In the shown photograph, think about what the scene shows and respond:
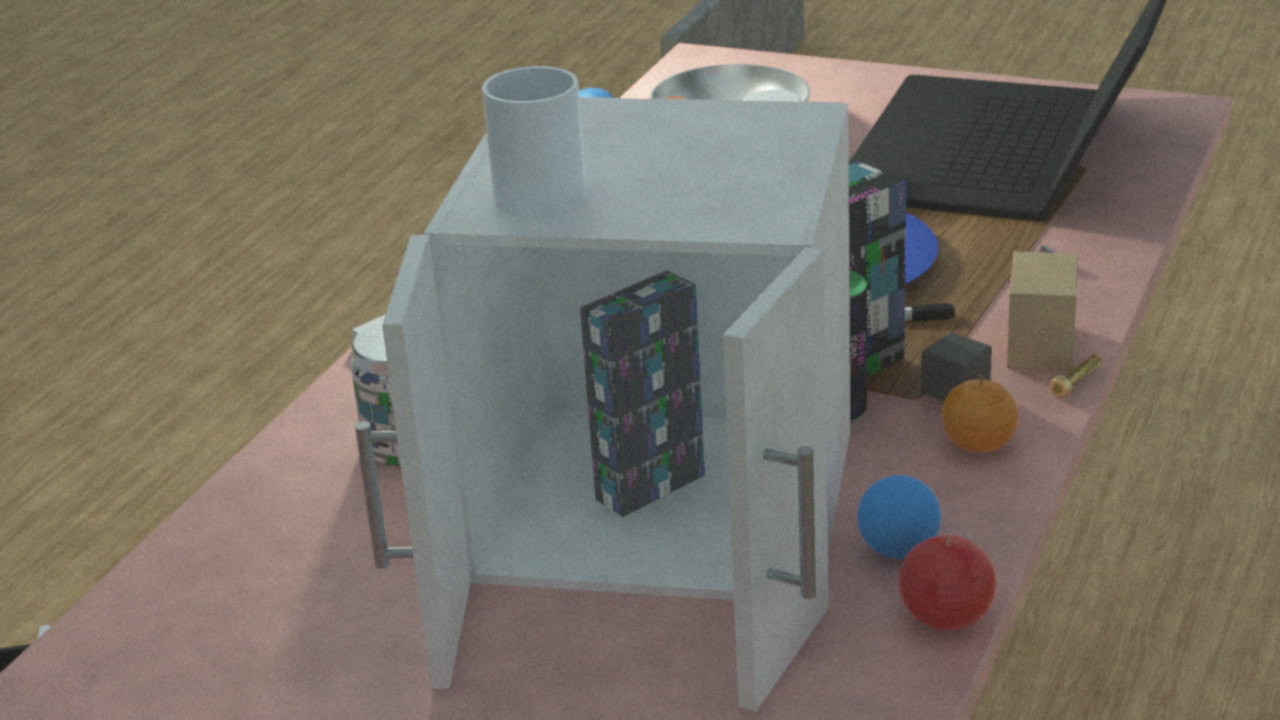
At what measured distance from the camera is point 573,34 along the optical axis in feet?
16.471

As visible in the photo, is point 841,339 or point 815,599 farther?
point 841,339

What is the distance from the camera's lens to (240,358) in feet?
12.063

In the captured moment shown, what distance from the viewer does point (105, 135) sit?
462.6 cm

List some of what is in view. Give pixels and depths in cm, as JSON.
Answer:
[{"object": "plug", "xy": [930, 312], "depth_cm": 196.2}, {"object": "ball", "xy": [898, 515], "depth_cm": 159.4}]

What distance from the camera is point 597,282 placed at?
1.776 meters

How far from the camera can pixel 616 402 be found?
1.638 meters

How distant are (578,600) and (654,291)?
0.254m

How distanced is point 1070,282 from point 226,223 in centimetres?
263.9

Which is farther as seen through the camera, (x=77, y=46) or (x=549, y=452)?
(x=77, y=46)

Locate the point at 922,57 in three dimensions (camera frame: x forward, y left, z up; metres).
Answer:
(4.758, -0.659, 0.706)

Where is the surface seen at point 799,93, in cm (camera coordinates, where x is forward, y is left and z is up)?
(238.0, -18.6, 31.1)

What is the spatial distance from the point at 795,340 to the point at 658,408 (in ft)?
0.933

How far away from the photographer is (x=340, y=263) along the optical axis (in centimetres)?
398.9

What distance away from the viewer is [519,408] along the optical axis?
68.95 inches

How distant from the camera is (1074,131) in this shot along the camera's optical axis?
2310mm

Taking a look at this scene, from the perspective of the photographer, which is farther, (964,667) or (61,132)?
(61,132)

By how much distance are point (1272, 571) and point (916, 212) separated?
42.89 inches
